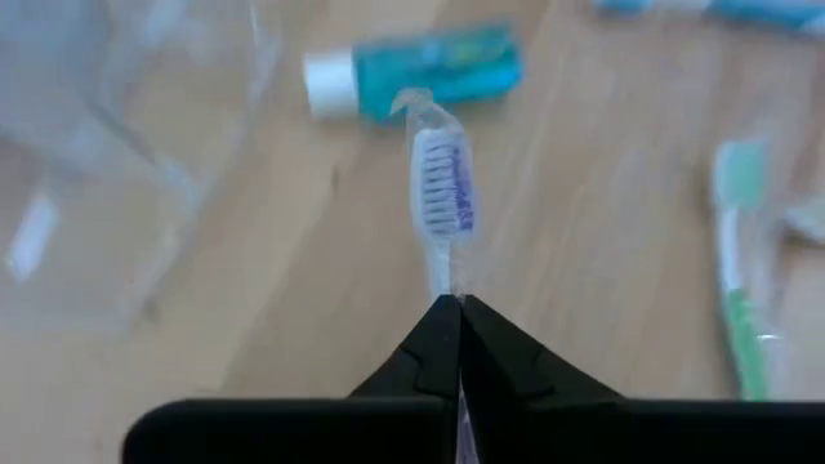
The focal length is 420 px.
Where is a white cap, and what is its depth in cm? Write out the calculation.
Pixel: (330, 81)
Edge pixels: (327, 53), (335, 116)
Span in pixels = sqrt((335 - 327)^2 + (116 - 53)^2) = 64 px
Real span: about 2.7 cm
Distance = focal length * real span / span in pixels = 420 * 2.7 / 64 = 17.7 cm
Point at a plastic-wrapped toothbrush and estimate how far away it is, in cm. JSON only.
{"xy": [442, 195], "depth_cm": 12.0}
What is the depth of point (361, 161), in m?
0.184
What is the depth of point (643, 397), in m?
0.166
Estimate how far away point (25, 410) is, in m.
0.147
